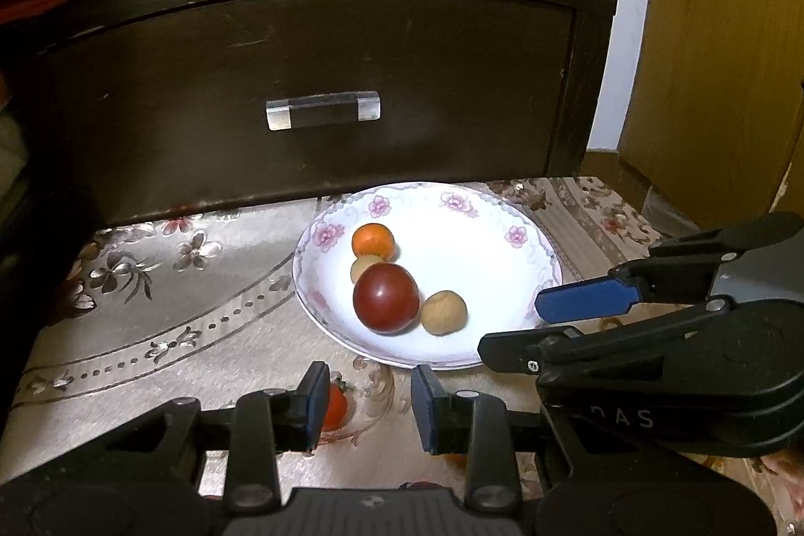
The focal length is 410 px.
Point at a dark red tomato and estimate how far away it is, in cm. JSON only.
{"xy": [384, 296], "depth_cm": 23.4}
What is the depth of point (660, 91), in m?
0.652
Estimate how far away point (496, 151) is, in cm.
36.5
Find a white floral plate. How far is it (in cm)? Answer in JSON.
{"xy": [465, 241], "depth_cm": 31.4}
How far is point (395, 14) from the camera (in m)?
0.267
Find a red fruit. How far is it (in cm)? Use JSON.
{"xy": [341, 404], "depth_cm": 21.1}
